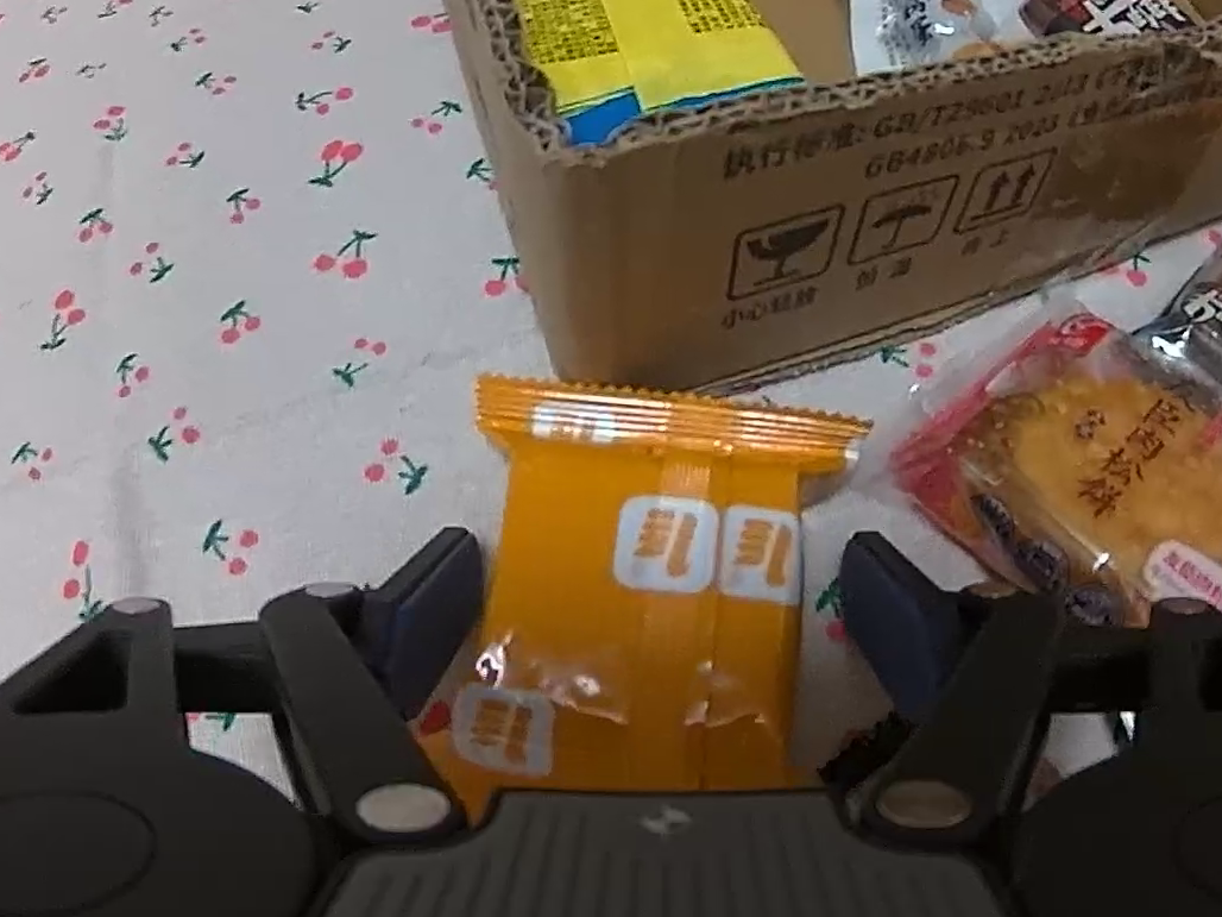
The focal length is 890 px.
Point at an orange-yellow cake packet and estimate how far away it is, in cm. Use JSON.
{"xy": [663, 610], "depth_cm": 13.0}
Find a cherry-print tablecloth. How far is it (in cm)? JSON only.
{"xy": [81, 206], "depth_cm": 21.2}
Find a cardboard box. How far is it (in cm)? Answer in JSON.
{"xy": [913, 206], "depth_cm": 15.3}
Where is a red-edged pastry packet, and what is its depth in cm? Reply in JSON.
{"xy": [1109, 479], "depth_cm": 15.0}
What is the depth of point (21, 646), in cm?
14.3
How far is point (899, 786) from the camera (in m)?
0.062
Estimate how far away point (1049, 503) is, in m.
0.149
